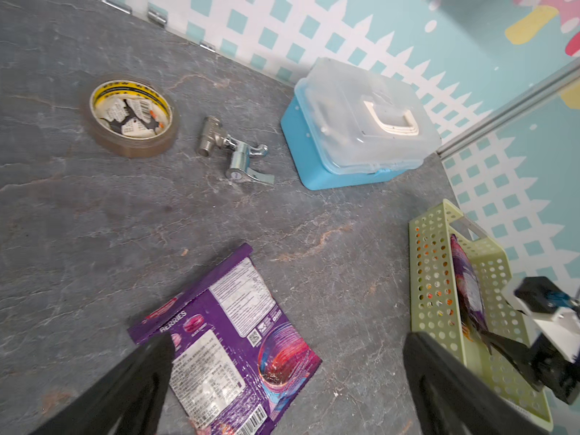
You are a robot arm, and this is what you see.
> how far do my fingers have to go to hit the tape roll seen at (130, 114), each way
Answer in a sentence.
Move the gripper 181 millimetres to the left, 54 millimetres up and 241 millimetres forward.
> distance left right from fingers to the metal valve seen at (214, 135)? Tell me briefly.
Just about 94 millimetres to the left.
> Please tell me how far I should go up or down in the end effector's frame to center on the metal valve seen at (214, 135). Tell me briefly.
25 millimetres up in the tool frame.
> How far away from the viewer does the metal valve seen at (214, 135) sit? Answer in a sentence.
It's roughly 328 millimetres from the lens.
> Please say distance from gripper finger tip until the basket seen at (432, 278). Answer in a sentence.
I estimate 405 millimetres.
